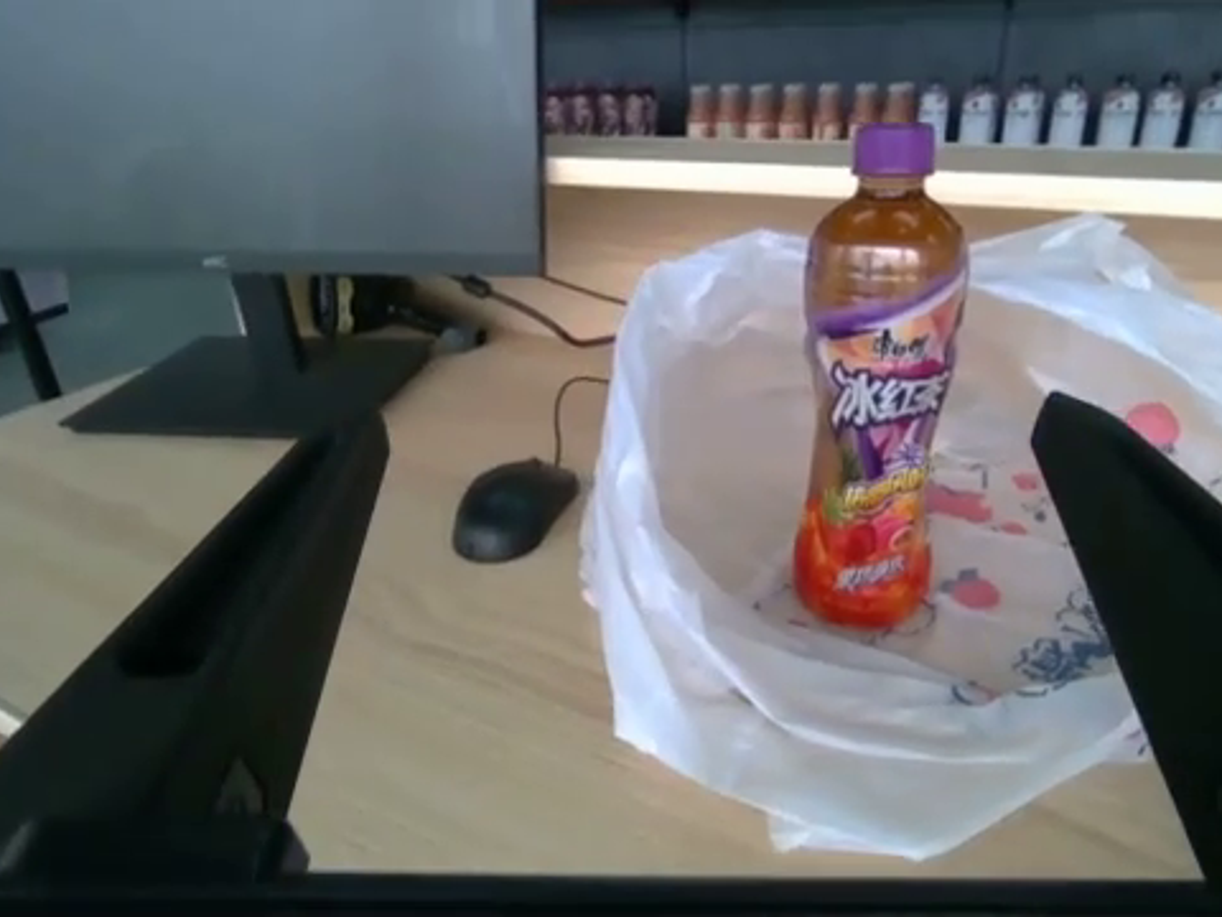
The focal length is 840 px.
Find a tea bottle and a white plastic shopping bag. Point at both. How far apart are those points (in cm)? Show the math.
Tea bottle: pixel (882, 378), depth: about 33.6 cm
White plastic shopping bag: pixel (686, 587), depth: about 32.4 cm
Difference in the image plane: about 11.3 cm
Depth difference = 33.6 - 32.4 = 1.2 cm
Distance = sqrt(difference in the image plane^2 + depth difference^2) = sqrt(11.3^2 + 1.2^2) = 11.4 cm
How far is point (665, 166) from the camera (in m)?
0.537
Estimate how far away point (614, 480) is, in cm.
34.4
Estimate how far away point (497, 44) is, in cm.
56.4
